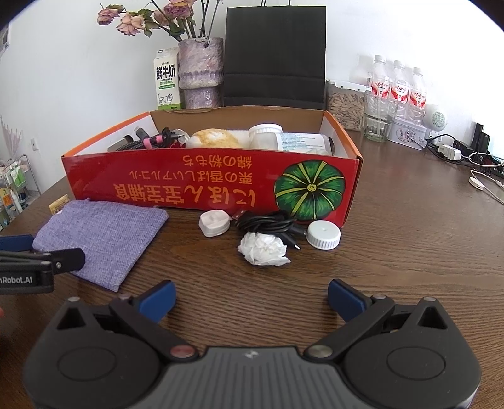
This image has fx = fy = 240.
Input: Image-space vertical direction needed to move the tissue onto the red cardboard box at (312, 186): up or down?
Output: up
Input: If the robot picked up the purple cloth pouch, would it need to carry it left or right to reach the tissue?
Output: right
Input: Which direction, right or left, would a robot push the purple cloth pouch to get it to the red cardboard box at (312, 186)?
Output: right
